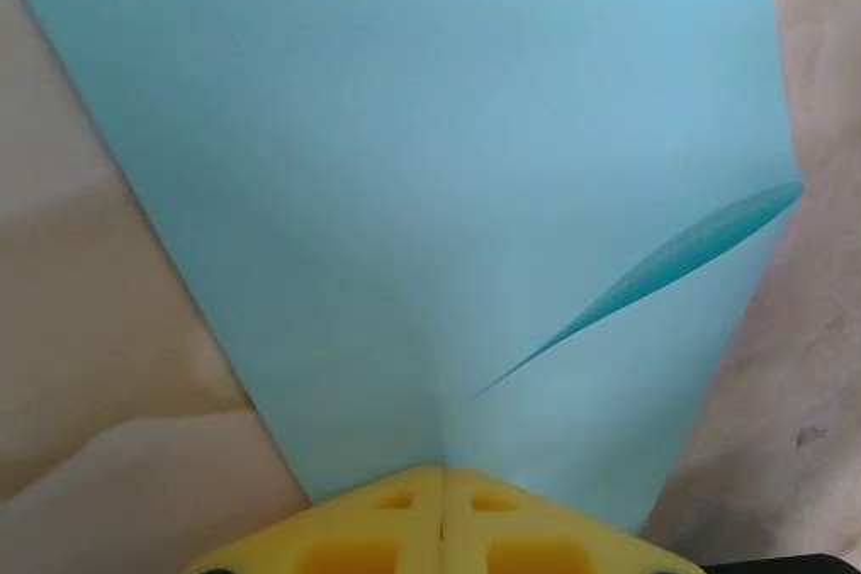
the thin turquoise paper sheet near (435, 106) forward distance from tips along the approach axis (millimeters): 6
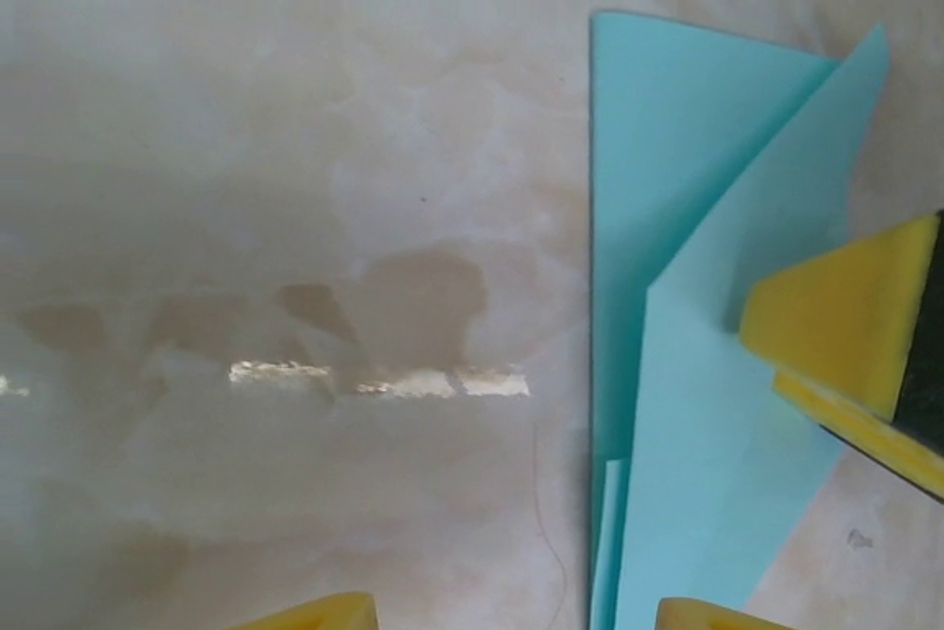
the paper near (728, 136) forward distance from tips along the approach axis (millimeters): 104
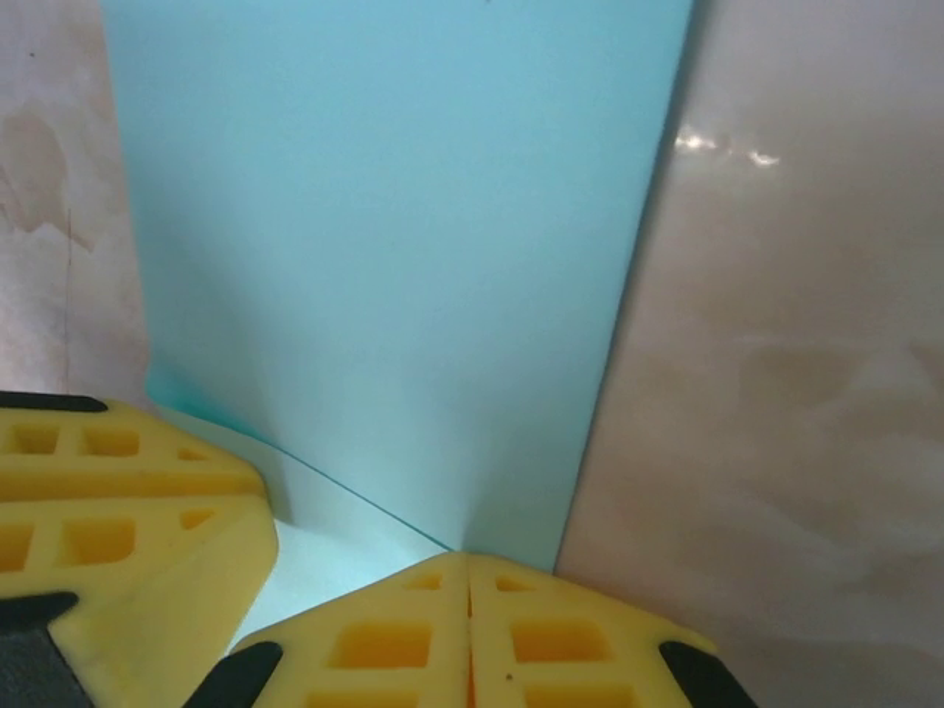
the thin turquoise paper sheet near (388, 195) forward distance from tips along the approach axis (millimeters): 9
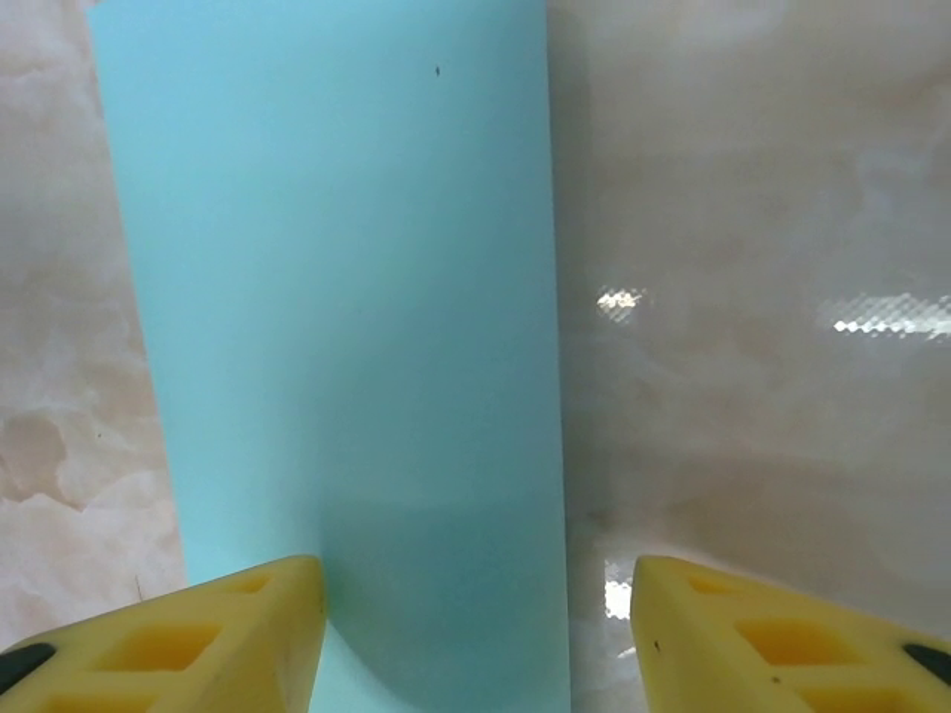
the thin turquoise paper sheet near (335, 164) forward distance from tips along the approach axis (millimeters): 19
